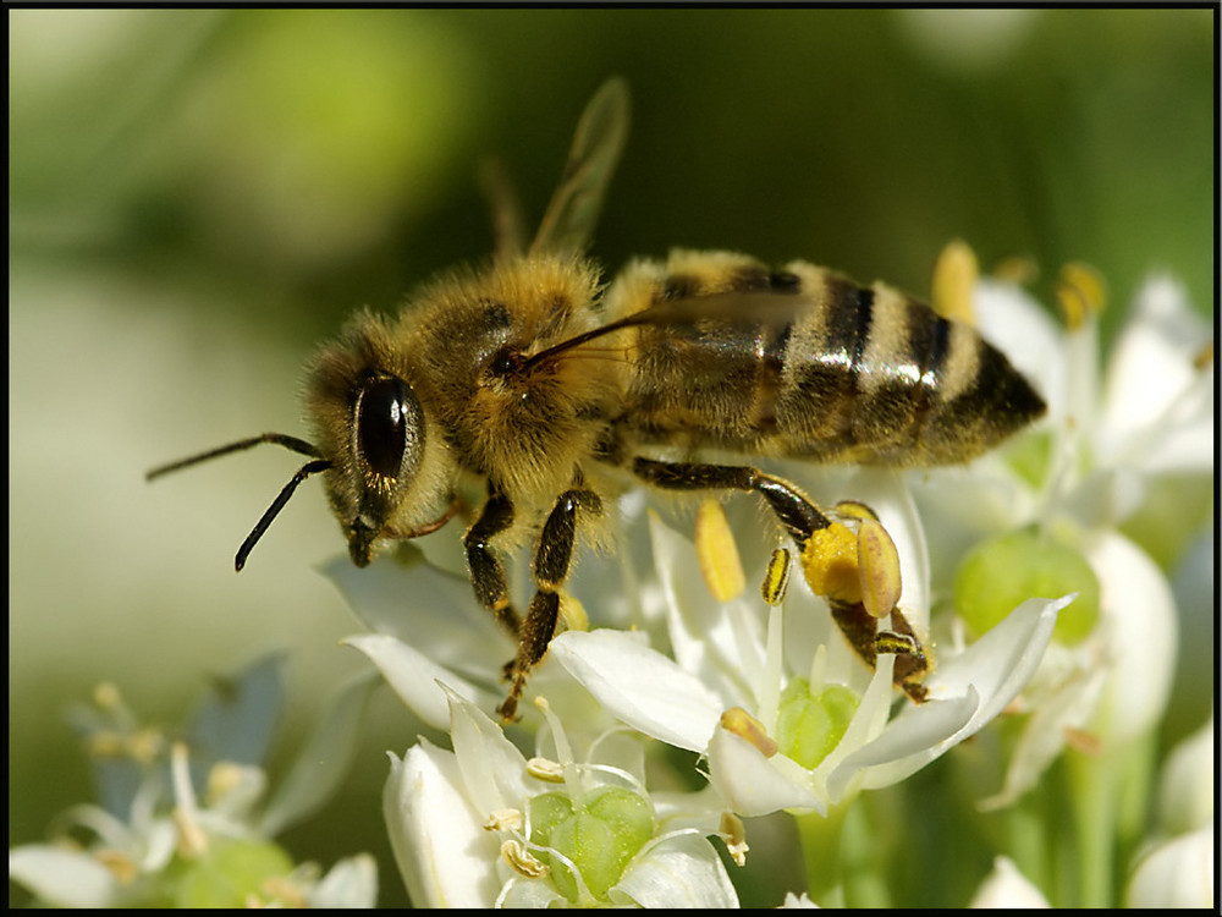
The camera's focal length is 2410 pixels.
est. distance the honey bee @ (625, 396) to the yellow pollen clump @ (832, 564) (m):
0.005
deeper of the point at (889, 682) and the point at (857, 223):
point at (857, 223)
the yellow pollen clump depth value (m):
0.038
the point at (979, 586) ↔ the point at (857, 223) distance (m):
0.022
